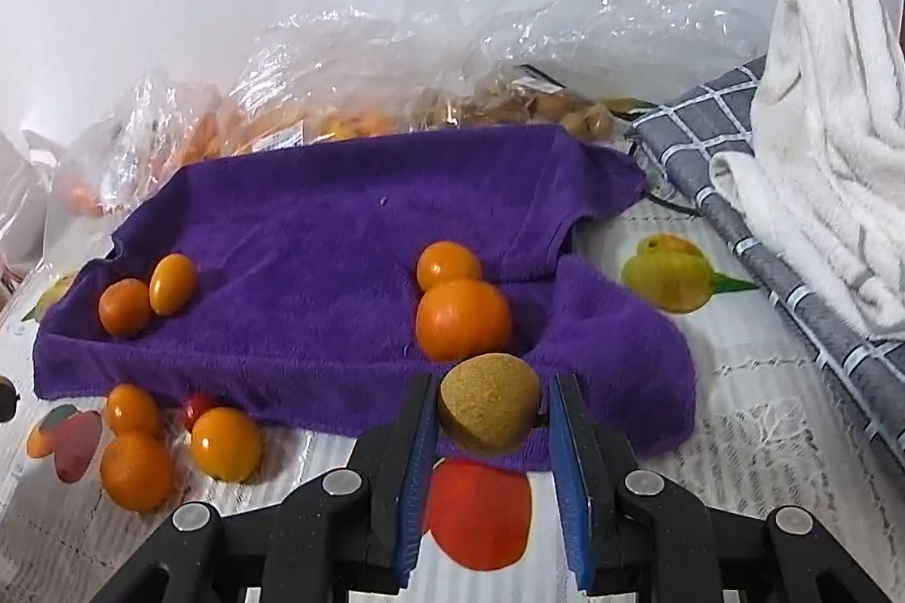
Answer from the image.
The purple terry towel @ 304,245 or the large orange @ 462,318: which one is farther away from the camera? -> The purple terry towel
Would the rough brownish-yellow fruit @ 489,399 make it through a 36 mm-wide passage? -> Yes
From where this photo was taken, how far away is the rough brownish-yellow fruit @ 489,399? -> 108 mm
